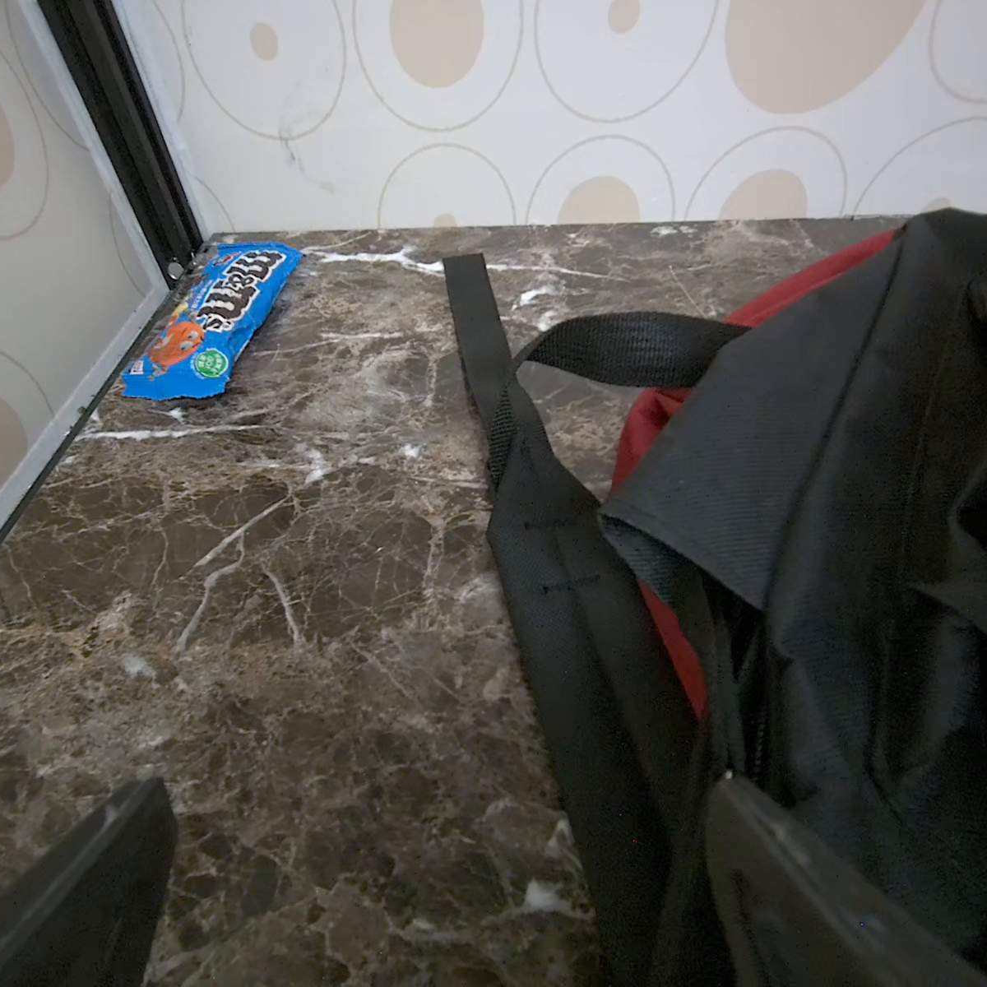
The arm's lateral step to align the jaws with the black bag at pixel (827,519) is 9.9 centimetres to the right.
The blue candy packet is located 25.3 centimetres from the end effector's fingertips.
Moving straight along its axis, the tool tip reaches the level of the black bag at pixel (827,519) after 5.9 centimetres.
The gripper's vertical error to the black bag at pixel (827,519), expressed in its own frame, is 1.9 centimetres up.
